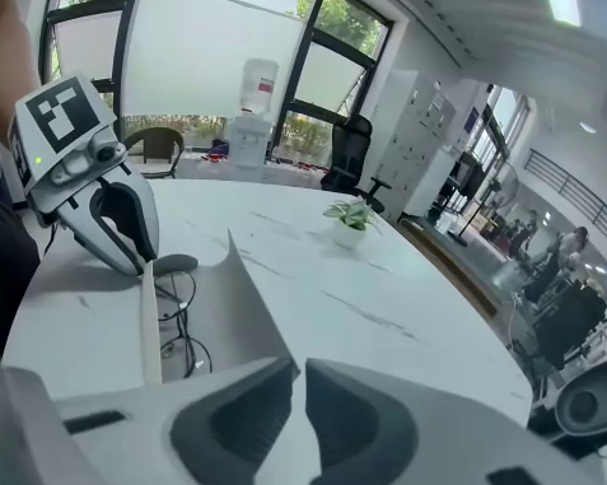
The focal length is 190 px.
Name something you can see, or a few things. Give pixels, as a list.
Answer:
- glasses [177,322]

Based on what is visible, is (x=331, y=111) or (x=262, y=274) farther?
(x=331, y=111)

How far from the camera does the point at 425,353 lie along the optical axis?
0.19 meters

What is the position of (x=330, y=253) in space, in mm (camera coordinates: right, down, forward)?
(43, 18, 306)

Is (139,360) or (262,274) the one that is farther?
(262,274)

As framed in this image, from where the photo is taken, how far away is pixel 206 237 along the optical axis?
0.25 meters

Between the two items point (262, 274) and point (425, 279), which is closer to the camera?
point (262, 274)

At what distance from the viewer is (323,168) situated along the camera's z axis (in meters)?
2.56

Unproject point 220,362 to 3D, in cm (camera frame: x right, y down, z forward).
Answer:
(-6.7, 9.4, 12.8)

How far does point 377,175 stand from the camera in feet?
6.76

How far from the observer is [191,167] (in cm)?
154.6

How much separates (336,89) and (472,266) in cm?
285.7

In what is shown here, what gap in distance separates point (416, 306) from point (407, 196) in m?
2.62

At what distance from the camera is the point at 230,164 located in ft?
5.17

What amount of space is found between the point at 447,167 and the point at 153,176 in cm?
340.1

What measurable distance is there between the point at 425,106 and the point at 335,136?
1.15 meters

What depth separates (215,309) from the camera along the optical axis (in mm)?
165

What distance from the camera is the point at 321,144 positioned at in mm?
2445
